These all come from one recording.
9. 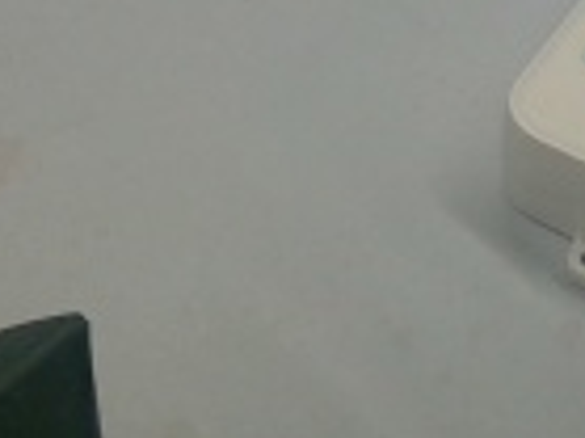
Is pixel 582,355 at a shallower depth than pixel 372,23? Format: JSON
{"estimate": true}
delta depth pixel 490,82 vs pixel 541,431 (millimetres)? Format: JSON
{"estimate_mm": 55}
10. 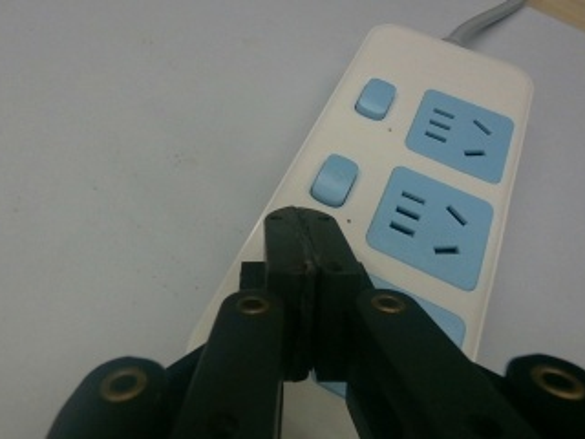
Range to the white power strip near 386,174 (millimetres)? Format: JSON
{"estimate_mm": 134}
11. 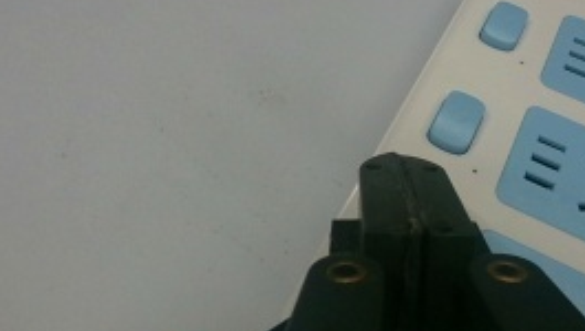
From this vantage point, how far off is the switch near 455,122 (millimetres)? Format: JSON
{"estimate_mm": 120}
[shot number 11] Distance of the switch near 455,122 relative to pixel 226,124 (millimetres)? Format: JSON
{"estimate_mm": 76}
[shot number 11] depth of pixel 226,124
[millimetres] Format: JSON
{"estimate_mm": 161}
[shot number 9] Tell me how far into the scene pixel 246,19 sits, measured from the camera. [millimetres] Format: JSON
{"estimate_mm": 250}
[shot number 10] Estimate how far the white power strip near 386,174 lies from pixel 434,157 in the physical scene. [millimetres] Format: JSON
{"estimate_mm": 19}
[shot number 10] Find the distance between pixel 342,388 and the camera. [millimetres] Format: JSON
{"estimate_mm": 82}
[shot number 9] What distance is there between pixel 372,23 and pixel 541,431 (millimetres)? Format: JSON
{"estimate_mm": 120}
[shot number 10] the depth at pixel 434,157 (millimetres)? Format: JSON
{"estimate_mm": 139}
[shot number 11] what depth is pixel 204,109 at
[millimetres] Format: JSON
{"estimate_mm": 165}
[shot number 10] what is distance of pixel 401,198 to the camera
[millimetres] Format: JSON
{"estimate_mm": 129}
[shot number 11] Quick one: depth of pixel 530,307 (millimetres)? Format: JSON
{"estimate_mm": 60}
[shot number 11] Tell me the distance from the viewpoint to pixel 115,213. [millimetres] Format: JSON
{"estimate_mm": 147}
